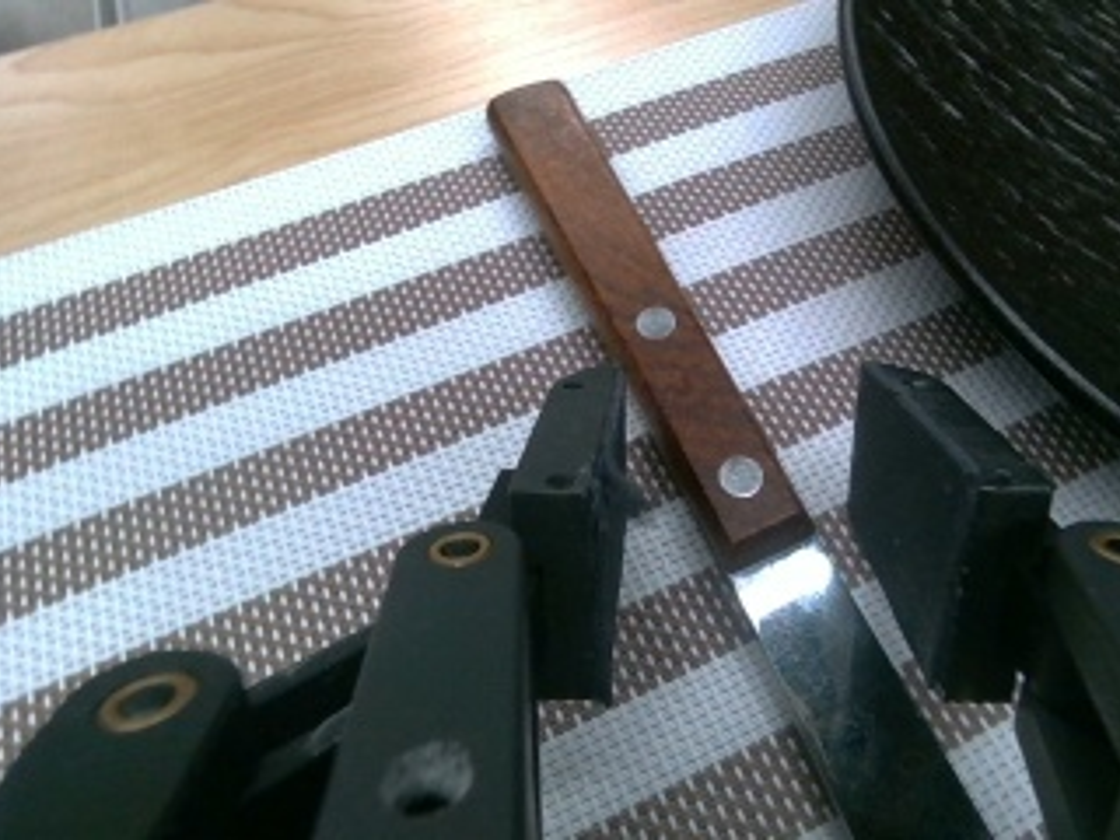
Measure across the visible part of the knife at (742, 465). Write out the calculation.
Real size ≈ 1.3 cm
Edges: (688, 493), (772, 450)
Apparent size = sqrt((772 - 688)^2 + (493 - 450)^2) = 94 px
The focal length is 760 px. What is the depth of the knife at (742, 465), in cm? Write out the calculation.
Distance = focal length * real size / apparent size = 760 * 1.3 / 94 = 10.5 cm
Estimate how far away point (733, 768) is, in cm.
9.3
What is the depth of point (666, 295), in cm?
11.8
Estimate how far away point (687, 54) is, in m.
0.159
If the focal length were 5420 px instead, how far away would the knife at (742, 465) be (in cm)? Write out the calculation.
Distance = focal length * real size / apparent size = 5420 * 1.3 / 94 = 75.0 cm
